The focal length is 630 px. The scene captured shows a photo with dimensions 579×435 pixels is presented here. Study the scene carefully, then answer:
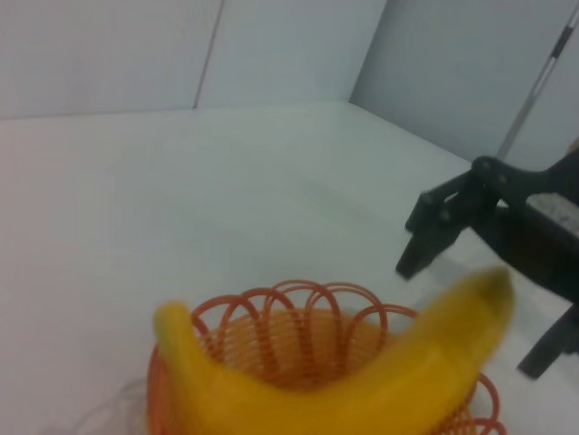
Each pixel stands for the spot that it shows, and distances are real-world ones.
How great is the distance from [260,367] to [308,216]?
0.826ft

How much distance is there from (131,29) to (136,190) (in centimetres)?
17.1

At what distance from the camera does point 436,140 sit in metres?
0.951

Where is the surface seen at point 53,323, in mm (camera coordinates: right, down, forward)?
(-116, 52, 314)

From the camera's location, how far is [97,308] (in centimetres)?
33.6

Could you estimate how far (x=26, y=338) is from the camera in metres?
0.299

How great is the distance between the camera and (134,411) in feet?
0.920

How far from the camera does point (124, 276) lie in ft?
1.207

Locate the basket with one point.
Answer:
(277, 332)

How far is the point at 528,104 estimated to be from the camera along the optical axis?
0.875 meters

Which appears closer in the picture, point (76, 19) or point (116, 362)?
point (116, 362)

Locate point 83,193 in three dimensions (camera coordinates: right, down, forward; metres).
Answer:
(-0.142, -0.017, 0.442)

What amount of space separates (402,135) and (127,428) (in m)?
0.704

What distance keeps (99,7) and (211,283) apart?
267 mm

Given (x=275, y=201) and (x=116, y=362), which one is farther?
(x=275, y=201)

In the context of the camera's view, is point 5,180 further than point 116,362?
Yes

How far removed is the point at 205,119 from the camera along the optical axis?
67.4 cm

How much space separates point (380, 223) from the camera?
22.56 inches

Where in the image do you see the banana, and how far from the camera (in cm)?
[318, 411], 23.4 cm
